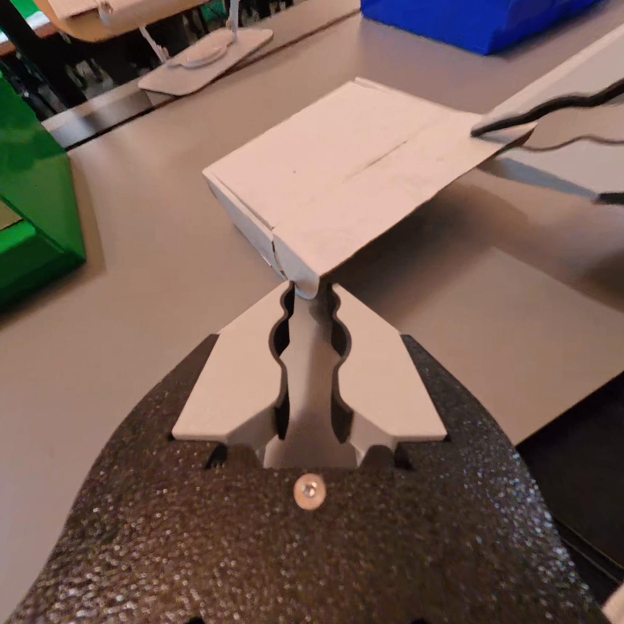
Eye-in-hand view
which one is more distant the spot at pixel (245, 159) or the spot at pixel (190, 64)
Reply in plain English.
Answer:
It's the spot at pixel (190, 64).
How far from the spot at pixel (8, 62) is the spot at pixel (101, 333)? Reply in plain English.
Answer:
My estimate is 1724 mm.
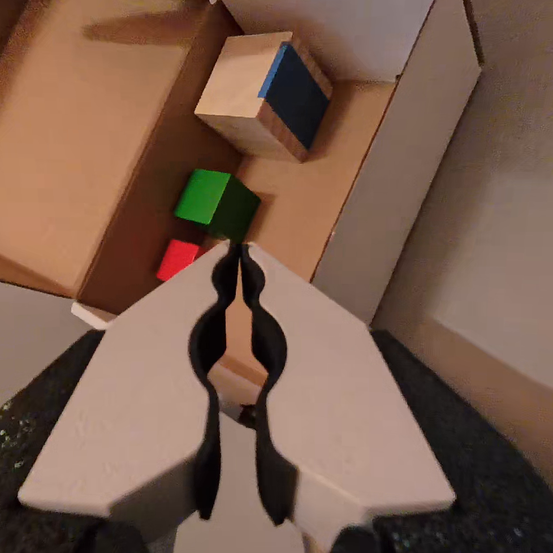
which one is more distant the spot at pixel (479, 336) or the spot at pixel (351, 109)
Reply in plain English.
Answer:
It's the spot at pixel (351, 109).
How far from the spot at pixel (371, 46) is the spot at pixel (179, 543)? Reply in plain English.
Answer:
My estimate is 220 mm.
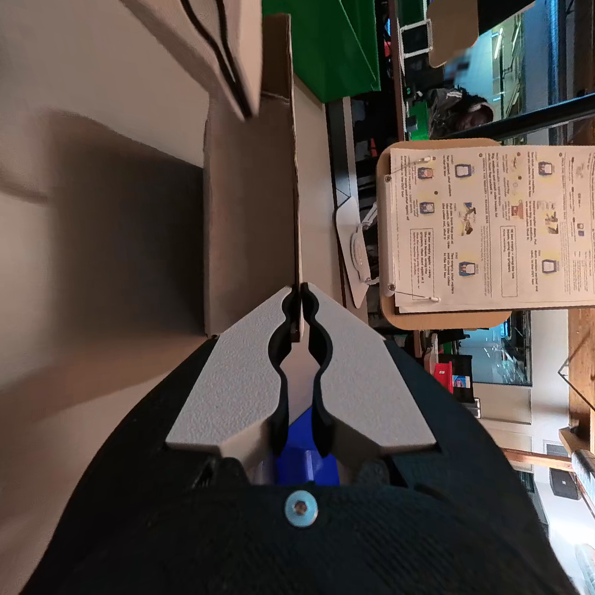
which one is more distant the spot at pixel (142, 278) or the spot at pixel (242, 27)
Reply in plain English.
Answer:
It's the spot at pixel (142, 278).
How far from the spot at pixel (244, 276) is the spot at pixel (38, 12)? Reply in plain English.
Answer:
My estimate is 187 mm.
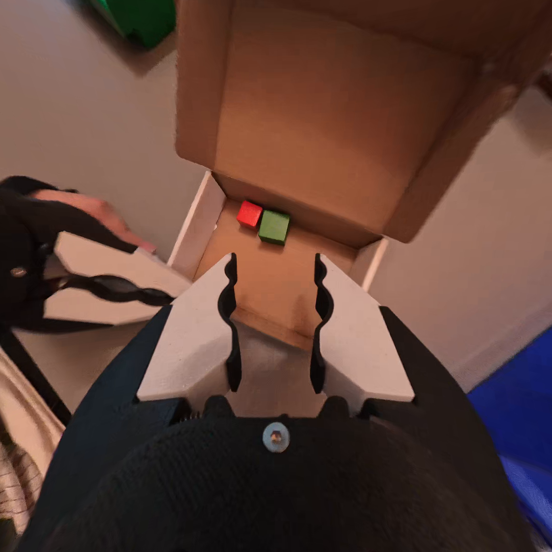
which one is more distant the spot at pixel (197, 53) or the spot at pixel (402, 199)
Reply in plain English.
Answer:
It's the spot at pixel (402, 199).
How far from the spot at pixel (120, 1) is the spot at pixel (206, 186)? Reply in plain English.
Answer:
My estimate is 198 mm.
